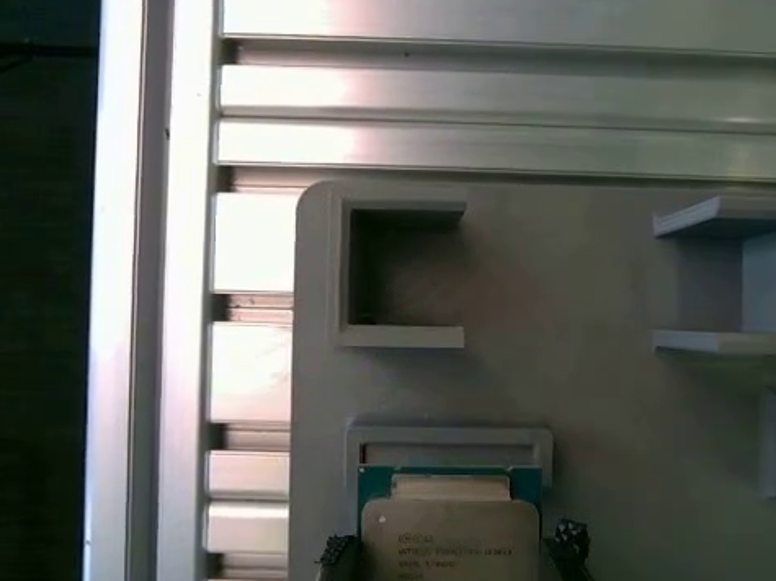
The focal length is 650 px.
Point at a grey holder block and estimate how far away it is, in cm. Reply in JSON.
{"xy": [762, 261], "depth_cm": 18.3}
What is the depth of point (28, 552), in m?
1.017
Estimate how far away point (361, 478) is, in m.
0.171
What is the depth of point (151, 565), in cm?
20.2
